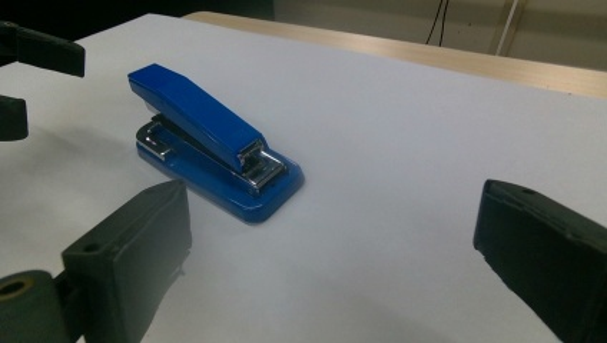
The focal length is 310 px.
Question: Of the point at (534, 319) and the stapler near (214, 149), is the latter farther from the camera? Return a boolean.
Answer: True

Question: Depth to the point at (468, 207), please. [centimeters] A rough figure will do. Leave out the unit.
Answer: 17

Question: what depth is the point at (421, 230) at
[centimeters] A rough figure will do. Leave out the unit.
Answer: 17

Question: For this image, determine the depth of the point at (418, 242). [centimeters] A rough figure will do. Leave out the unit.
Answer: 16

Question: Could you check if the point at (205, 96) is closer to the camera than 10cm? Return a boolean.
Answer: False

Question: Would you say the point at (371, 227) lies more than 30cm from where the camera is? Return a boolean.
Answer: False

